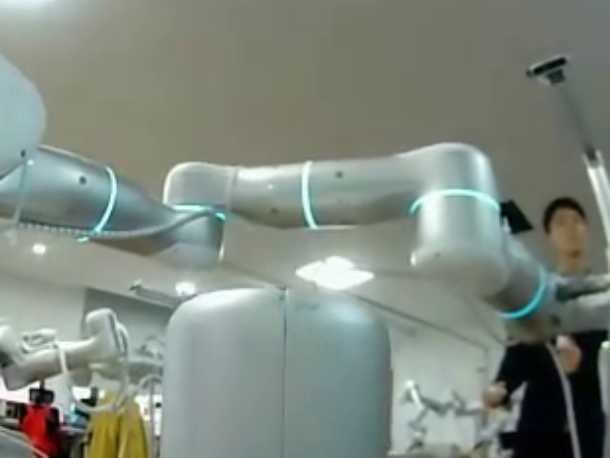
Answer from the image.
Comparing how far the spot at 145,303 and the spot at 510,93 are from the camera, the nearer is the spot at 510,93.
The camera sees the spot at 152,113 at a depth of 2.4 meters.
The spot at 125,79 and the spot at 70,6 differ in depth, and the closer of them is the spot at 70,6.
As the crow flies, the spot at 510,93 to the spot at 145,303 is 4.5 meters.
The spot at 111,12 is at a depth of 1.7 meters.
